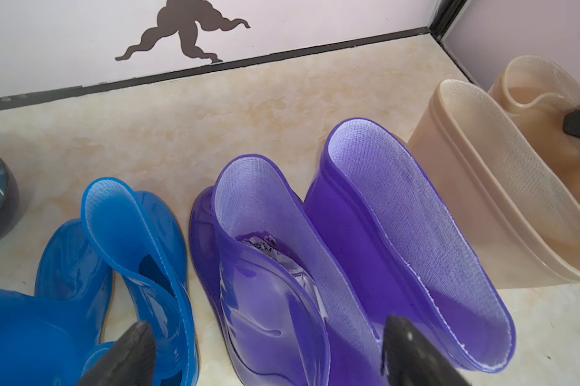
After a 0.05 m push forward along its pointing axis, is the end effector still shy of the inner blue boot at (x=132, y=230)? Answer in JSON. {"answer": true}
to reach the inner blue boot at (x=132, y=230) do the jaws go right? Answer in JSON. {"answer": false}
